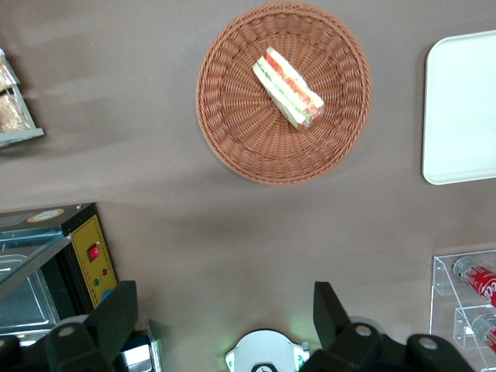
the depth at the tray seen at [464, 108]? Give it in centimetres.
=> about 55.5 cm
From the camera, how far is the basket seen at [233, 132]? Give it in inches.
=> about 22.1 in
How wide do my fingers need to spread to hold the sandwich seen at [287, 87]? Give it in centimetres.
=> about 5.5 cm
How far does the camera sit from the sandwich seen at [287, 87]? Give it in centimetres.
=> about 45.9 cm
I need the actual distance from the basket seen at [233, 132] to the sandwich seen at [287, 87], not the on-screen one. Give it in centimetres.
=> about 14.4 cm
